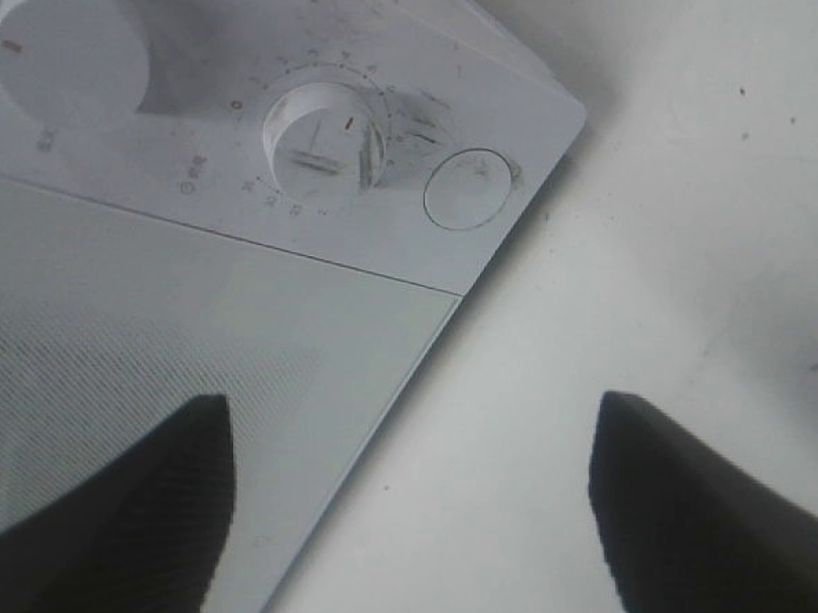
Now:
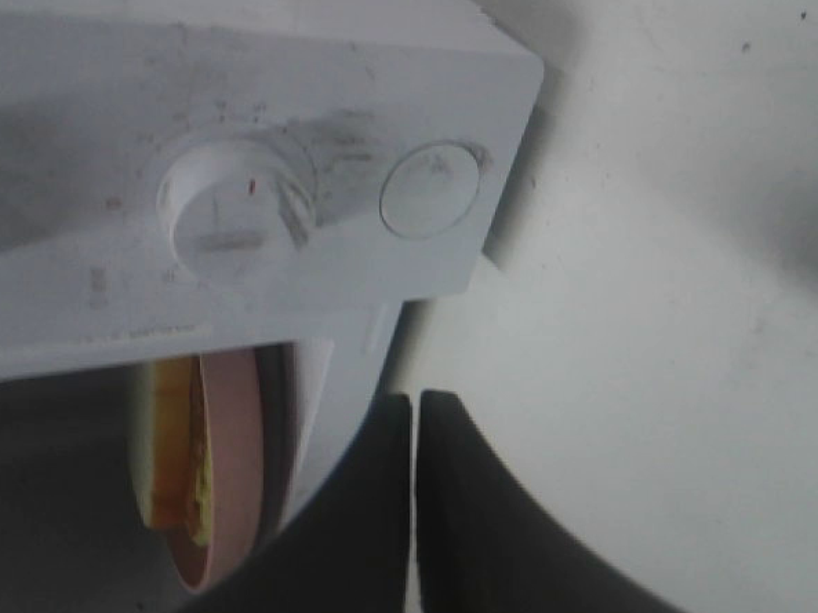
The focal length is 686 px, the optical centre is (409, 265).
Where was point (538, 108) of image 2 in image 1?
[568, 154]
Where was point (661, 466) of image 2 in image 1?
hidden
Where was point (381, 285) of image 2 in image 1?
[402, 259]
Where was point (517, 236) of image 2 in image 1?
[521, 259]
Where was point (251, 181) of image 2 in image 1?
[351, 118]
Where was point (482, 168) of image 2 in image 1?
[513, 185]
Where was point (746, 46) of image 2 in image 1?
[746, 135]
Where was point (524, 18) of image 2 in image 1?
[573, 86]
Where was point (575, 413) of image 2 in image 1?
[533, 414]
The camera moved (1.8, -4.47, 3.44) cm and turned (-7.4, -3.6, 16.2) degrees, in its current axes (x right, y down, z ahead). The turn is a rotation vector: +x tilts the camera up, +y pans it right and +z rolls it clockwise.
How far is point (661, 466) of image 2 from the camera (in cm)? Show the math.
Match in image 1: hidden, so can't triangulate
Estimated depth ≈ 20.4 cm
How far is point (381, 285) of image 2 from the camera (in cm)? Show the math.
Match in image 1: (402, 259)
Lens distortion: small
With the camera's turn undone = (402, 259) rotated by (7.4, 3.6, -16.2) degrees = (431, 167)
Shift in y = 167 - 285 = -118 px
Pixels from centre = 167 - 265 = -98 px
Depth = (focal length · move down - pixels from centre · move ahead) / shift = (686 · (-4.47) - (-98) · 3.44) / (-118) = (-3066.42 - (-337.12)) / (-118) = -2729.3 / (-118) = 23.1 cm
